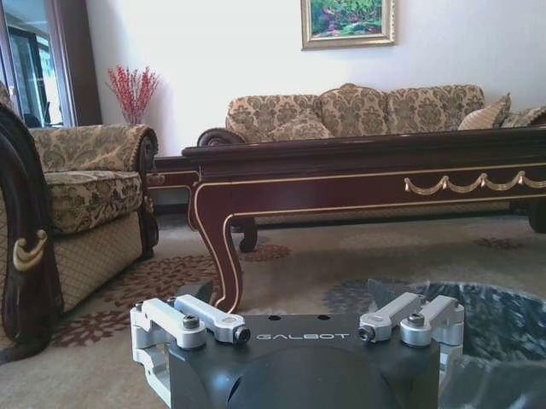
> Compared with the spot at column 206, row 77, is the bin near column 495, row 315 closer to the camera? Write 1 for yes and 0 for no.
1
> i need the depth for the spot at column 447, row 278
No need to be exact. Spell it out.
four feet
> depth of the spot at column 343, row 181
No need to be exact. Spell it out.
three feet
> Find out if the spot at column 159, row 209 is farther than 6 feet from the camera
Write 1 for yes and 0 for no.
1
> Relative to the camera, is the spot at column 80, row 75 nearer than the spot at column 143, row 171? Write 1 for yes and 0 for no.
0
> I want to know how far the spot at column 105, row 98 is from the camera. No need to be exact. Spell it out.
ten feet
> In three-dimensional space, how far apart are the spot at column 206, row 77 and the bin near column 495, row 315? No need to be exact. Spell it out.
nine feet
